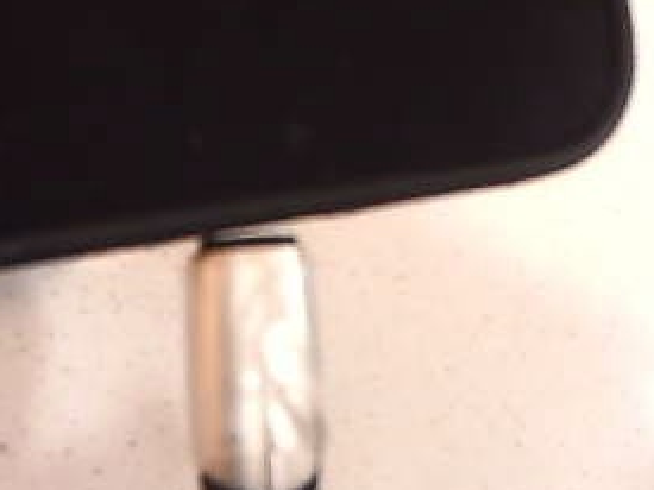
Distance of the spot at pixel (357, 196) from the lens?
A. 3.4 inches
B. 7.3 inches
A. 3.4 inches
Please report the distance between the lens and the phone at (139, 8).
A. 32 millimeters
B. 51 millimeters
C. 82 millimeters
C. 82 millimeters
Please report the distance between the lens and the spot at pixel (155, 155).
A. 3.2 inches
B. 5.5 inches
A. 3.2 inches
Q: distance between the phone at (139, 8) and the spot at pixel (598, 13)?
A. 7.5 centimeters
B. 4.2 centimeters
B. 4.2 centimeters
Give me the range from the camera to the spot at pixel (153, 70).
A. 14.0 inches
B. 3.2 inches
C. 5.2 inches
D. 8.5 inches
B. 3.2 inches
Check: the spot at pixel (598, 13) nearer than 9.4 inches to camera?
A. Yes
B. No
A. Yes
